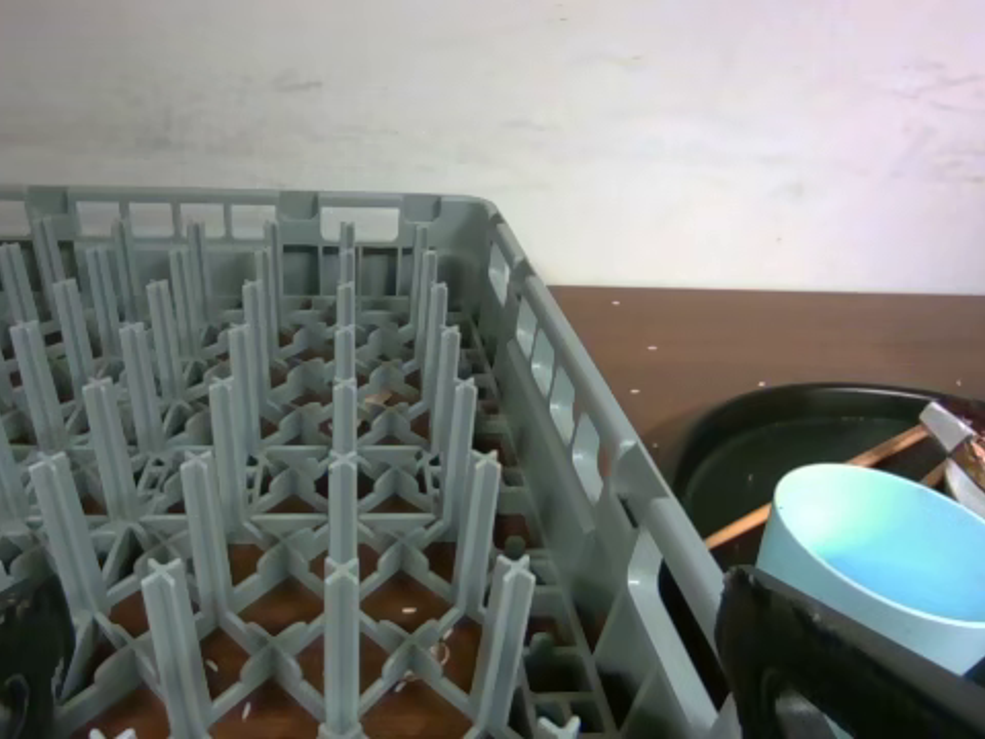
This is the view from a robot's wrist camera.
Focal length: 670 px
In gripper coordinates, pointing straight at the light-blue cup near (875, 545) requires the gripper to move down.
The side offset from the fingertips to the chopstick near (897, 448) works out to 313 mm right.
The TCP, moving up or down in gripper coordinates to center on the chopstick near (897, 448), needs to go 154 mm down.
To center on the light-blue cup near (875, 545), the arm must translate right.
